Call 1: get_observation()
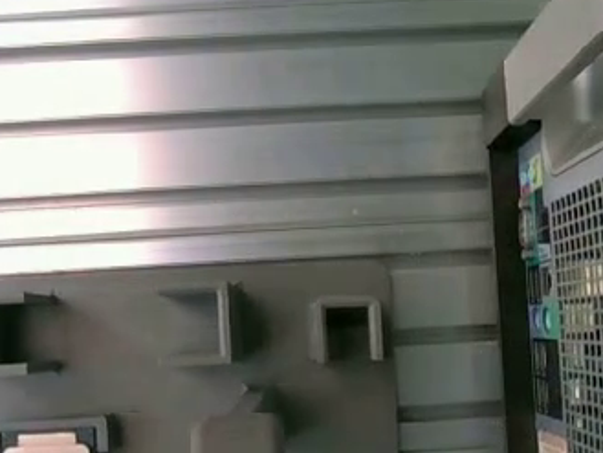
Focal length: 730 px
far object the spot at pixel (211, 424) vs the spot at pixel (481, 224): spot at pixel (481, 224)
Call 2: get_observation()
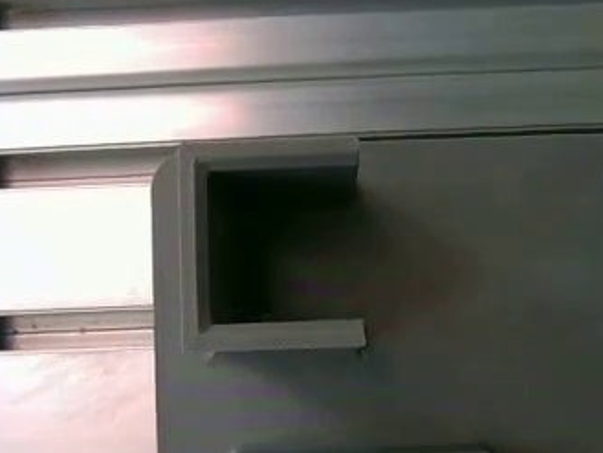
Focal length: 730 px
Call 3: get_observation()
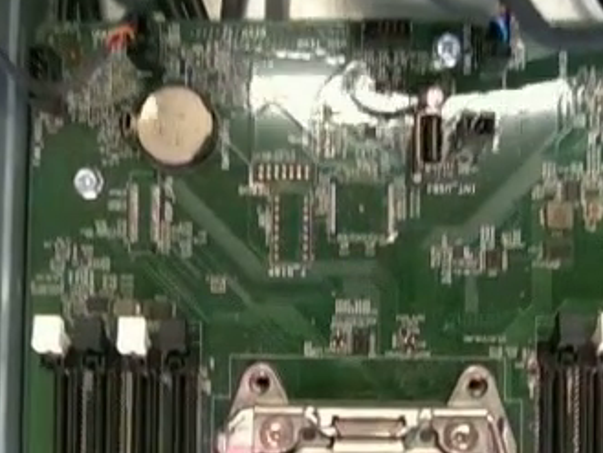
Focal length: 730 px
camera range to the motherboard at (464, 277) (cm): 18.8
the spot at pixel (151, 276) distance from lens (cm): 19.2
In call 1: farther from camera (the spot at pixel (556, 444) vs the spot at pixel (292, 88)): spot at pixel (292, 88)
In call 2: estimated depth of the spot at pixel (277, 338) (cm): 13.1
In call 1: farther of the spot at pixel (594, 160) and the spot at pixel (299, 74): spot at pixel (299, 74)
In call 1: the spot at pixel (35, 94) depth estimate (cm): 39.2
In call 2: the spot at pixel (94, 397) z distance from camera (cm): 17.5
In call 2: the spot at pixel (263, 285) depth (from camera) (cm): 17.1
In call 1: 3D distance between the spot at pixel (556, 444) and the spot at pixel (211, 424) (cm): 17.7
